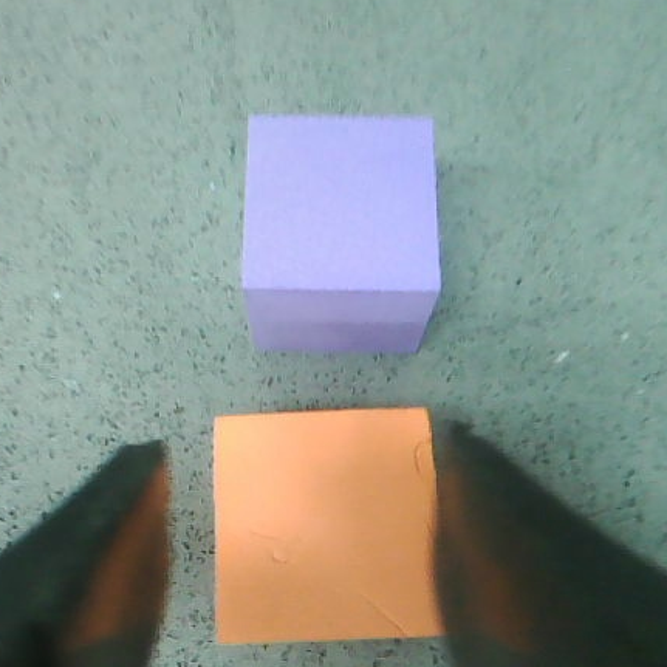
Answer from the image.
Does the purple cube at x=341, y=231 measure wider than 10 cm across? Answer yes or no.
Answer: No.
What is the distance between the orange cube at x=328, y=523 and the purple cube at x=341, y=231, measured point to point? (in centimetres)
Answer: About 8.8 cm.
